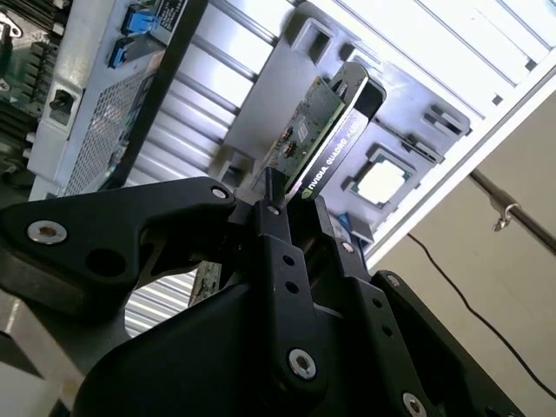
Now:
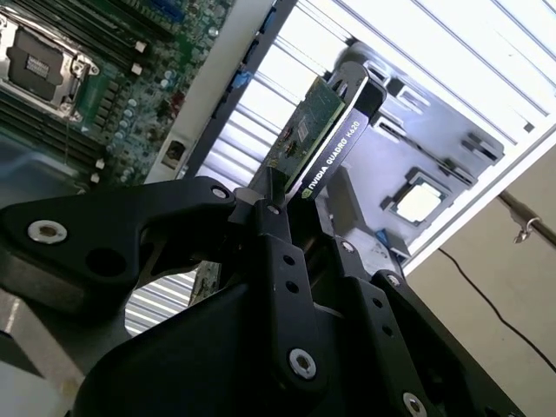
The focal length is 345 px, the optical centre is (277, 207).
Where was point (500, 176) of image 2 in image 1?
[470, 154]
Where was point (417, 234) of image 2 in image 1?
[383, 218]
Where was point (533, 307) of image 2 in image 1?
[526, 304]
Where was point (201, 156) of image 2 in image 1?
[144, 132]
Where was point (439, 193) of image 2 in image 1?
[402, 172]
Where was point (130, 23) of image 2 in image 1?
out of view
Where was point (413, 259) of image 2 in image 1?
[382, 245]
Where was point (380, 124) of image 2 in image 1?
hidden
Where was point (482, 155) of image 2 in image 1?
[446, 129]
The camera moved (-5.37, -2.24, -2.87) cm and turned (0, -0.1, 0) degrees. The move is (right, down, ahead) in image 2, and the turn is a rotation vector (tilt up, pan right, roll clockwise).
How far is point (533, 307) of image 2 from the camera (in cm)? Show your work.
In image 1: (526, 304)
Lens distortion: small
With the camera's turn undone = (526, 304) rotated by (0, 0.1, 0) degrees = (527, 304)
Disparity in x = 527 - 533 = -6 px, too small to triangulate
Estimated depth ~ 176.8 cm
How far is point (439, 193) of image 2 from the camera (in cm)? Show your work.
In image 1: (402, 172)
Lens distortion: small
With the camera's turn undone = (402, 172) rotated by (0, 0.1, 0) degrees = (403, 172)
Disparity in x = 403 - 439 = -36 px
Pixels from centre = 403 - 277 = 126 px
Depth = (focal length * move right - pixels from centre * move ahead) / disparity = (345 * (-5.37) - 126 * (-2.87)) / (-36) = (-1852.65 - (-361.62)) / (-36) = -1491.03 / (-36) = 41.4 cm
